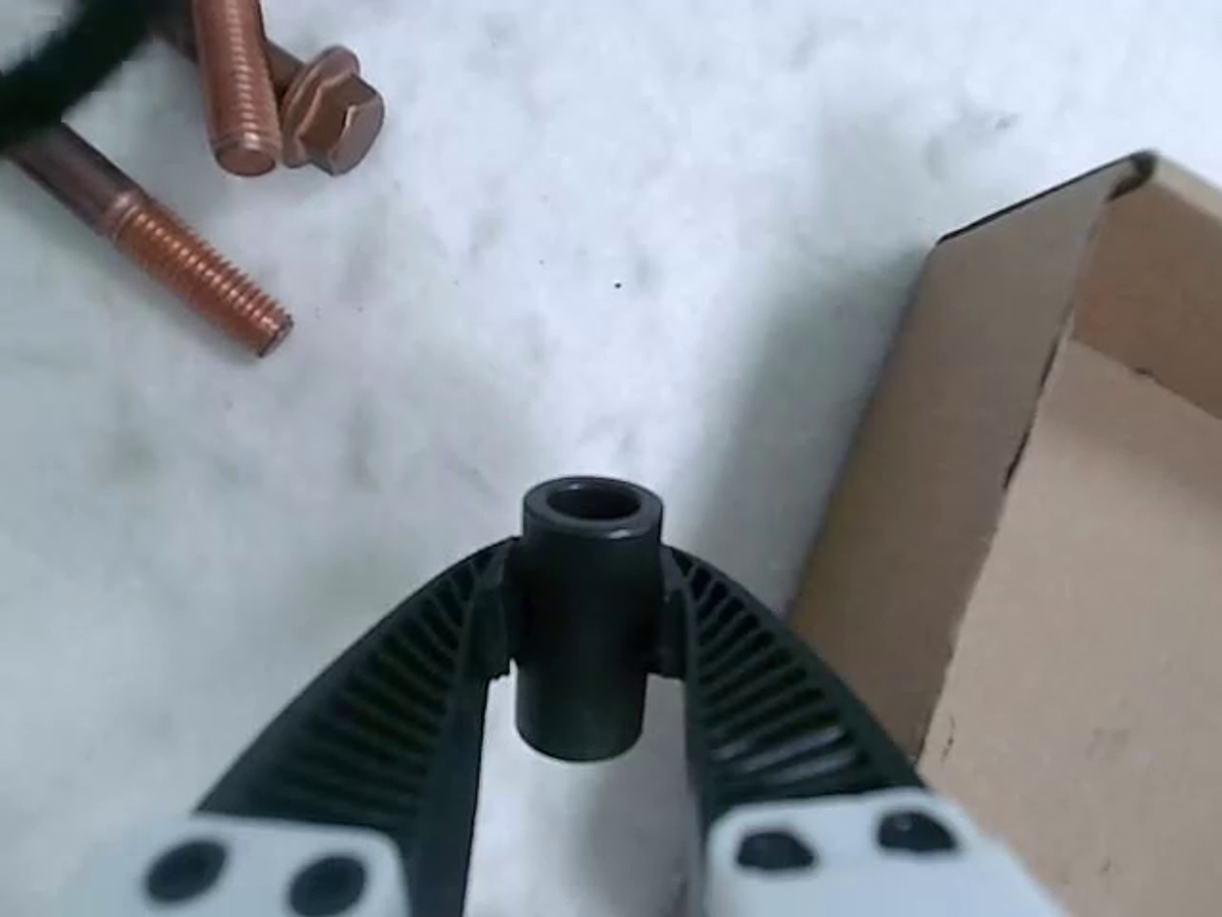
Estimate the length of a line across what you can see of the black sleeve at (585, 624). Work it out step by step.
Real size ≈ 4.2 cm
Opposite edges: (585, 476), (585, 761)
Size in pixels = 761 − 476 = 285 px
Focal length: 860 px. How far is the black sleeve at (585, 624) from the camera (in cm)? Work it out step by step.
Depth = focal length × real size ÷ size in pixels = 860 × 4.2 ÷ 285 = 12.7 cm
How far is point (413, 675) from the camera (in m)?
0.101
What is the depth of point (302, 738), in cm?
9.0
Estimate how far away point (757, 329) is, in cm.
17.4
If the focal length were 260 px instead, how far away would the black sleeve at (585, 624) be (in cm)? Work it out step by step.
Depth = focal length × real size ÷ size in pixels = 260 × 4.2 ÷ 285 = 3.8 cm
